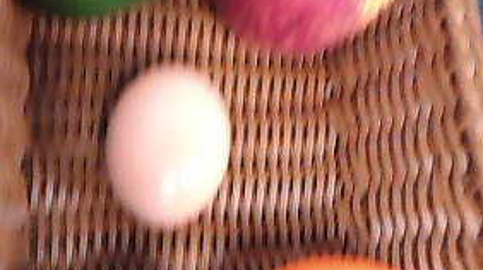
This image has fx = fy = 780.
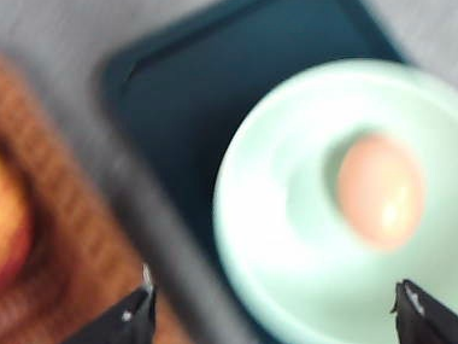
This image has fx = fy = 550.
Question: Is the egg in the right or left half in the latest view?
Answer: Right.

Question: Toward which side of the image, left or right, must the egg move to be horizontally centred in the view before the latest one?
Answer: Right.

